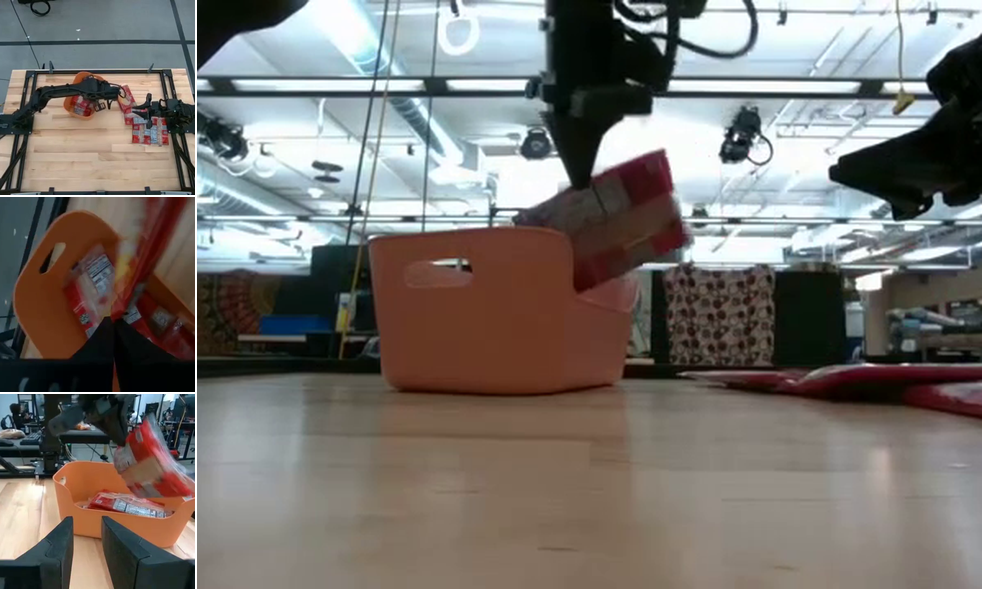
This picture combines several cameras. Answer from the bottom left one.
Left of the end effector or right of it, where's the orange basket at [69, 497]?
Left!
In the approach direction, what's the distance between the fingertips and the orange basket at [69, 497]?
Looks like 21.0 cm.
